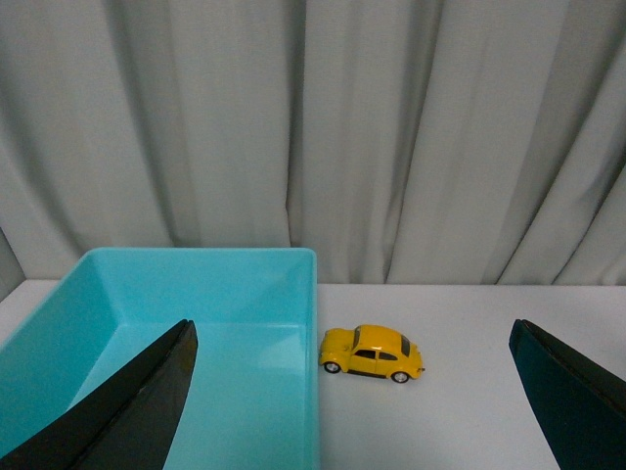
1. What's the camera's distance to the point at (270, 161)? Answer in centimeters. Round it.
About 42 centimeters.
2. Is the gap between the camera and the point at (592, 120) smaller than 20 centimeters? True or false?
False.
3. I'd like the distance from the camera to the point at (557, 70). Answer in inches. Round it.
About 15 inches.
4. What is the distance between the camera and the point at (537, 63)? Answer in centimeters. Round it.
About 36 centimeters.
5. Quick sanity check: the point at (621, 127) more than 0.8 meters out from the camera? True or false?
False.
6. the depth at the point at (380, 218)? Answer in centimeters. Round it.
About 47 centimeters.
